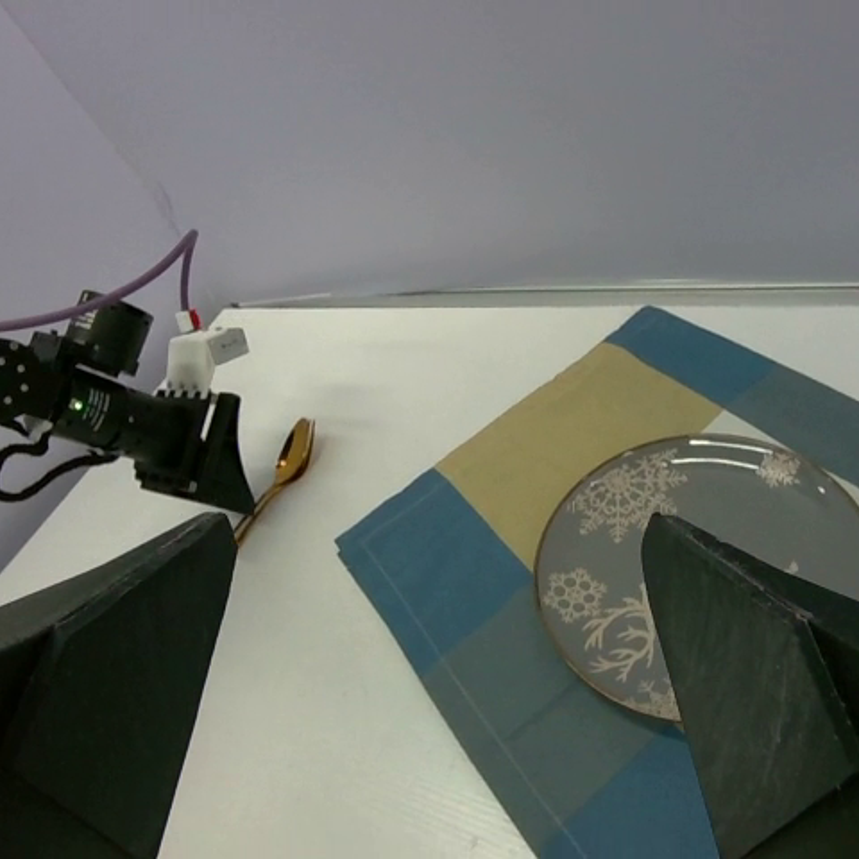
The straight-line distance between the gripper tips and the placemat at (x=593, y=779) is 13.1 inches.
The straight-line distance between the gripper tips and the grey snowflake plate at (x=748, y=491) is 15.8 inches.
